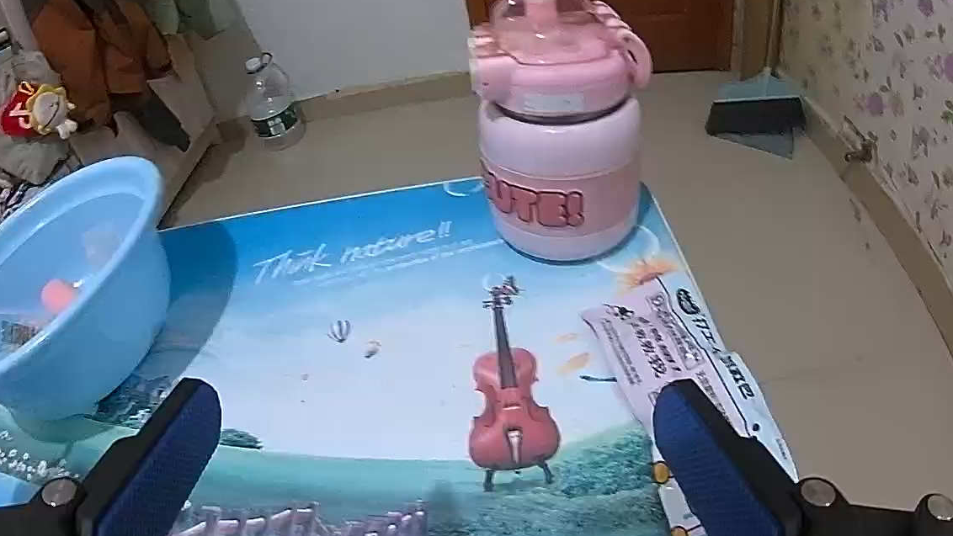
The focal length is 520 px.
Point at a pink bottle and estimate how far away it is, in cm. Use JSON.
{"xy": [554, 64], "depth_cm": 25.3}
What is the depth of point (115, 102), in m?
1.063
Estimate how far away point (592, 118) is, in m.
0.268
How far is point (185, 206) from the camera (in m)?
1.556
